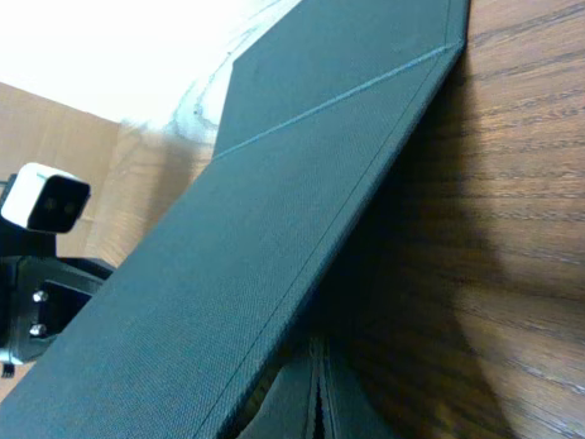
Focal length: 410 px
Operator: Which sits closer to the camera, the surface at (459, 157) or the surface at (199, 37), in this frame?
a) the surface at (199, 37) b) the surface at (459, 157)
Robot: b) the surface at (459, 157)
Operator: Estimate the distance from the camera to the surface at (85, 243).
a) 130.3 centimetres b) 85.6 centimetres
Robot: b) 85.6 centimetres
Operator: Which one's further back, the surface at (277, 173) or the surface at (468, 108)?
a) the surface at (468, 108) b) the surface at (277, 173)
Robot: b) the surface at (277, 173)
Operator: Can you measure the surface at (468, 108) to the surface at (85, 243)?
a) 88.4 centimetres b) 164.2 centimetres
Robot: a) 88.4 centimetres
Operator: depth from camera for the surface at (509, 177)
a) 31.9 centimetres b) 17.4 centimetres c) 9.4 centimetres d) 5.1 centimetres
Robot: c) 9.4 centimetres
